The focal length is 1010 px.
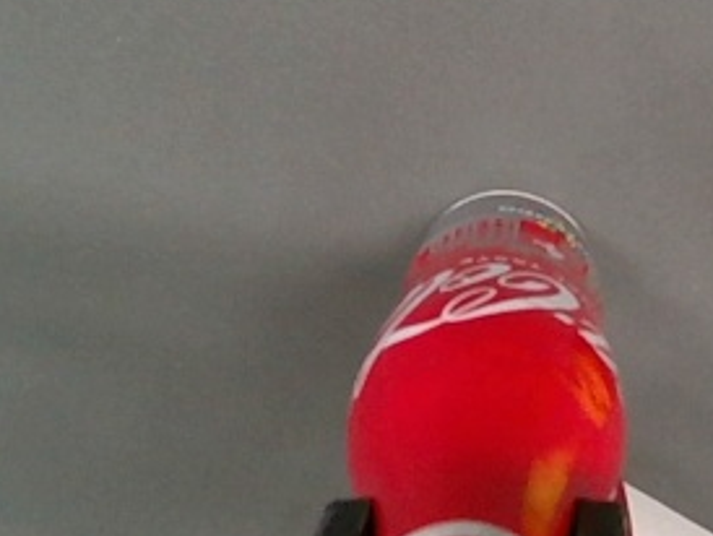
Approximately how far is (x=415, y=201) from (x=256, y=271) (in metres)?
0.051

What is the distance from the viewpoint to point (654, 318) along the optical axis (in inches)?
11.19

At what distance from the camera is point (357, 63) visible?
0.279 meters

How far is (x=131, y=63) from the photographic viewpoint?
0.289 meters

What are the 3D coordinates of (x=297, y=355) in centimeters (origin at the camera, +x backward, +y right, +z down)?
(-30.3, -1.6, 2.5)

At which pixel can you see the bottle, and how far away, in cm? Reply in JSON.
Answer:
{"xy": [482, 368], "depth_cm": 16.7}

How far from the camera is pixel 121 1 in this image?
28.5 cm

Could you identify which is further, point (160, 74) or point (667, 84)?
point (160, 74)

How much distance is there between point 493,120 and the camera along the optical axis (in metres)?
0.277

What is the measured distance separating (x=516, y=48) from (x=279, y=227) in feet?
0.277

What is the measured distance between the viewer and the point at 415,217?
287 millimetres

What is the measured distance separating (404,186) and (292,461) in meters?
0.091

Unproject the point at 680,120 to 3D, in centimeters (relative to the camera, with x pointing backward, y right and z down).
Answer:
(-26.9, 9.0, -4.1)

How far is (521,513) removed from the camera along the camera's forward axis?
0.143 metres

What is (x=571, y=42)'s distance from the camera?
269 millimetres

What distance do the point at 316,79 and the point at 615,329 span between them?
0.111 metres

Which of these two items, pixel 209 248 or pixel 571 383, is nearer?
pixel 571 383

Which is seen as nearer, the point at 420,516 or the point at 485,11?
the point at 420,516
